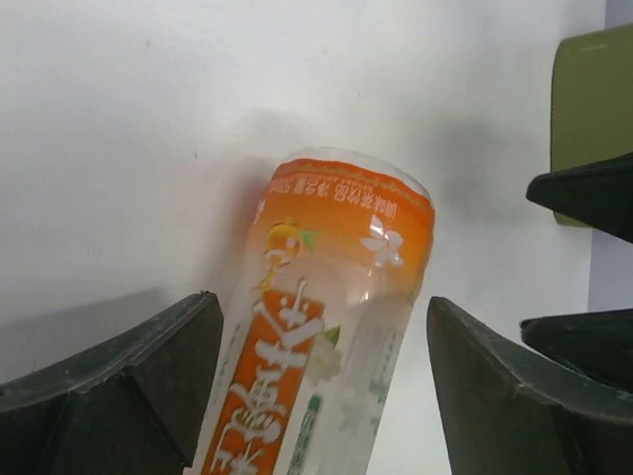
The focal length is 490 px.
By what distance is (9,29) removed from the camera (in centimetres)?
12.9

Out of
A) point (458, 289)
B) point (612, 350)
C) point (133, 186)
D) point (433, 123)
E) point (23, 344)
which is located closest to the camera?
point (23, 344)

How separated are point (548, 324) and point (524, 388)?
12.7cm

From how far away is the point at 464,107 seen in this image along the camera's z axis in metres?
0.33

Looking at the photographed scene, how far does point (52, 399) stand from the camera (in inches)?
2.74

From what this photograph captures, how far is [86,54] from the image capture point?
14.3 cm

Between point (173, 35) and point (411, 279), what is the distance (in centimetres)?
11.3

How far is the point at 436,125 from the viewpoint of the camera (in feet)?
0.99

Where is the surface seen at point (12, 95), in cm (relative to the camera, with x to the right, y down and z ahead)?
(-7.8, -3.7, 13.0)

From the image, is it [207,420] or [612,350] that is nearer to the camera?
[207,420]

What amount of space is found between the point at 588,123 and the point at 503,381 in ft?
1.53

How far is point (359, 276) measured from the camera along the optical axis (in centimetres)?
15.4

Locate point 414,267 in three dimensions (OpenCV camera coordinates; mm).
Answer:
(34, 10, 167)

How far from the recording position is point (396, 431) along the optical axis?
29.0 cm

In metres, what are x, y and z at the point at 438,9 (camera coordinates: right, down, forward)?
(0.074, -0.138, 0.296)

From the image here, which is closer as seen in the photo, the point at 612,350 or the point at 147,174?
the point at 147,174

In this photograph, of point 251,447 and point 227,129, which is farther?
point 227,129

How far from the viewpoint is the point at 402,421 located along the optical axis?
296 mm

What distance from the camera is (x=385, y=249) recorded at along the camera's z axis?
156 millimetres

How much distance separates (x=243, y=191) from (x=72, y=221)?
0.212 ft

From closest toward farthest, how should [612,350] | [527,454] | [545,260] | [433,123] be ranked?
1. [527,454]
2. [612,350]
3. [433,123]
4. [545,260]

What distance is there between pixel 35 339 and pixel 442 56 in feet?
0.88

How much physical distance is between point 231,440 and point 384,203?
0.09 meters
